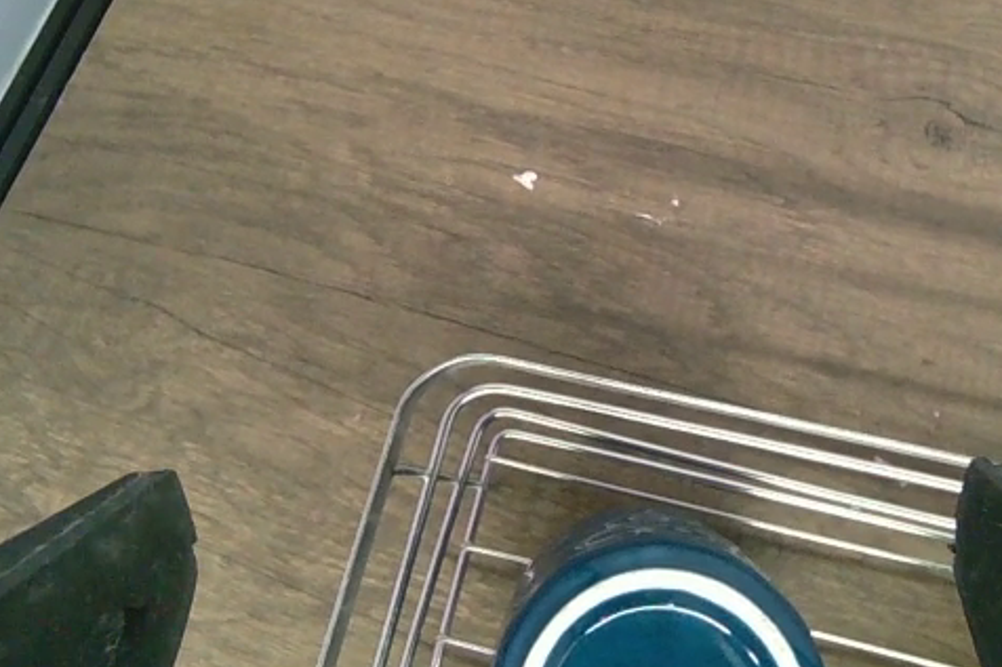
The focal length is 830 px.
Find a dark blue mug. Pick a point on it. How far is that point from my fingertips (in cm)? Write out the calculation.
Where the fingertips would meet: pixel (573, 517), depth: about 9.5 cm
Dark blue mug: pixel (640, 615), depth: about 19.4 cm
Forward = object depth - fingertip depth = 19.4 - 9.5 = 9.9 cm
Right of the fingertips: about 1.7 cm
Down from the fingertips: about 5.9 cm
Straight-line distance = sqrt(forward^2 + right^2 + down^2) = sqrt(9.9^2 + 1.7^2 + 5.9^2) = 11.6 cm
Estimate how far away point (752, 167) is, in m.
0.35
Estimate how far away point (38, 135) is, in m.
0.38
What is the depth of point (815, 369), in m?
0.32
